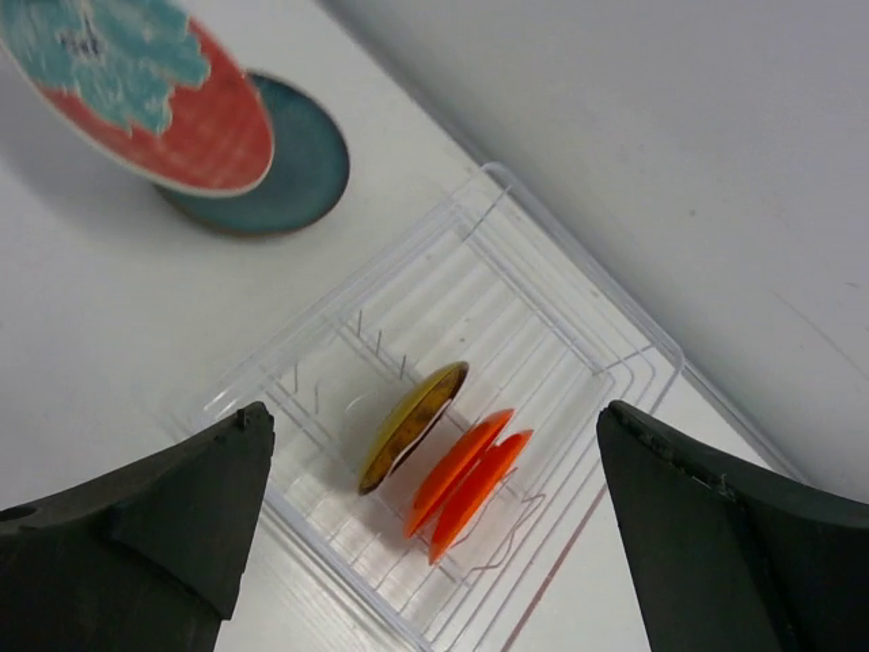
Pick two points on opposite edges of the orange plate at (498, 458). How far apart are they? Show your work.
True span ~ 12.1 cm
Edges: (429, 548), (517, 434)
Apparent span = sqrt((517 - 429)**2 + (548 - 434)**2) = 144 px
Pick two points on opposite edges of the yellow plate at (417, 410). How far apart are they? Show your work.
True span ~ 12.7 cm
Edges: (360, 482), (457, 363)
Apparent span = sqrt((457 - 360)**2 + (482 - 363)**2) = 154 px
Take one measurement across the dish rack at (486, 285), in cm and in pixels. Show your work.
True span ~ 37.1 cm
Edges: (338, 289), (576, 529)
Apparent span = sqrt((576 - 338)**2 + (529 - 289)**2) = 338 px
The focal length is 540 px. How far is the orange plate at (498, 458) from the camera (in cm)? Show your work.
Distance = focal length * true span / apparent span = 540 * 12.1 / 144 = 45.4 cm
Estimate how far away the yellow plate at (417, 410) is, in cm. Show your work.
Distance = focal length * true span / apparent span = 540 * 12.7 / 154 = 44.5 cm
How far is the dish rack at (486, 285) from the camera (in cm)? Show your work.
Distance = focal length * true span / apparent span = 540 * 37.1 / 338 = 59.3 cm
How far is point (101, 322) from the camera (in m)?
0.482
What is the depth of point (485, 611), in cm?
52.2
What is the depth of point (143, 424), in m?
0.468
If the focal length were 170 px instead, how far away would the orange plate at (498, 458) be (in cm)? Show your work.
Distance = focal length * true span / apparent span = 170 * 12.1 / 144 = 14.3 cm
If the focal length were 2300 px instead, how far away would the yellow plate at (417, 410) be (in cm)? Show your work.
Distance = focal length * true span / apparent span = 2300 * 12.7 / 154 = 189.7 cm
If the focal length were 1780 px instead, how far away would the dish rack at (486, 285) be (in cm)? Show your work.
Distance = focal length * true span / apparent span = 1780 * 37.1 / 338 = 195.4 cm
